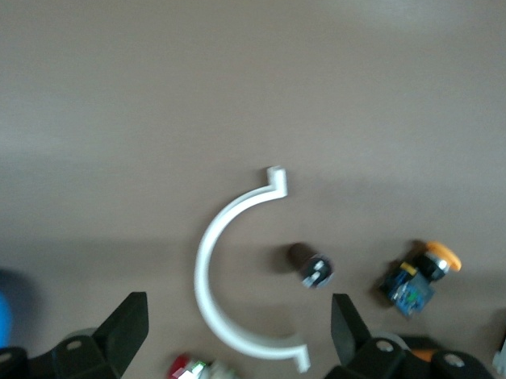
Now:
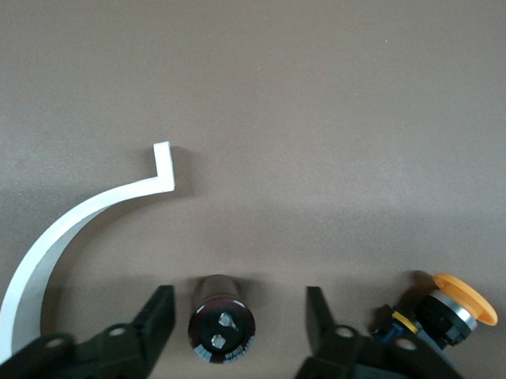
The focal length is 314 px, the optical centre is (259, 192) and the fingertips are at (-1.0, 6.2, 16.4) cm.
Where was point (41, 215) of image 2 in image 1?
[208, 211]
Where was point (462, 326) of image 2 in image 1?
[440, 271]
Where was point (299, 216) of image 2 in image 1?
[348, 207]
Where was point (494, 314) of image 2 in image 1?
[459, 264]
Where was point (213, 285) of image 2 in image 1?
[304, 248]
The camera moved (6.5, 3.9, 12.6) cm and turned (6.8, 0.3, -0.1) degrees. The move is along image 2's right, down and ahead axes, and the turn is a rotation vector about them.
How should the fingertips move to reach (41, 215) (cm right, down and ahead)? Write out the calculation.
In image 1: (208, 211)
Lens distortion: small
With the camera's turn undone = (208, 211) rotated by (-6.8, -0.3, 0.1) degrees = (205, 249)
Parallax in x = 205 - 41 = 164 px
Pixels from centre = 205 - 259 = -54 px
Depth = (focal length · move right - pixels from centre · move ahead) / parallax = (314 · 6.5 - (-54) · 12.6) / 164 = (2041 - (-680.4)) / 164 = 2721.4 / 164 = 16.6 cm
Right of the camera ≈ -11.7 cm
Down from the camera ≈ 1.2 cm
From the fingertips = (right, down, depth) - fingertips = (-11.7, 1.2, 16.6) - (-1.0, 6.2, 16.4) = (-10.7, -5.0, 0.2) cm
Between the fingers? no
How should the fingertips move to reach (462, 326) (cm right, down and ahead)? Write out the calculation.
In image 1: (440, 271)
Lens distortion: small, but the parallax is too slight for a reliable depth
Depth ≈ 18.4 cm
Right of the camera ≈ 12.1 cm
Down from the camera ≈ 8.0 cm
From the fingertips = (right, down, depth) - fingertips = (12.1, 8.0, 18.4) - (-1.0, 6.2, 16.4) = (13.1, 1.8, 2.0) cm
Between the fingers? no
